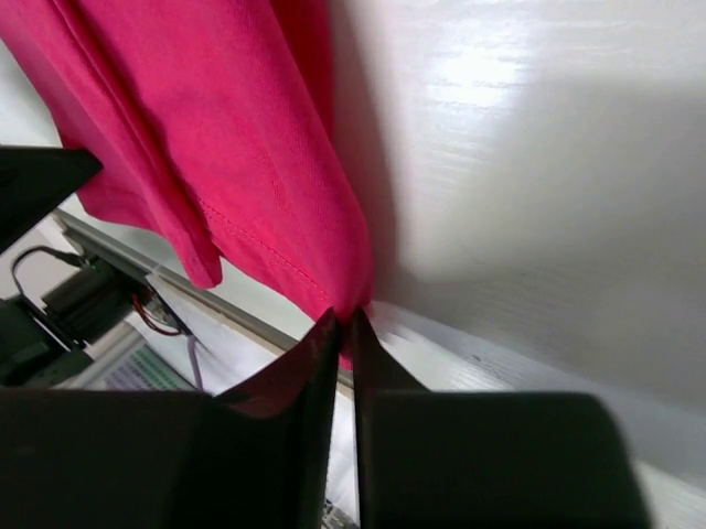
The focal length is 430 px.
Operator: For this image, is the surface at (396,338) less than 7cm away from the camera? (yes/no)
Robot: no
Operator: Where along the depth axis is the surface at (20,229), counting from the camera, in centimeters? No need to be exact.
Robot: It's about 22cm away.
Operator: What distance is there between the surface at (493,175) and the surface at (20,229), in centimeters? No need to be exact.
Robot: My estimate is 24cm.
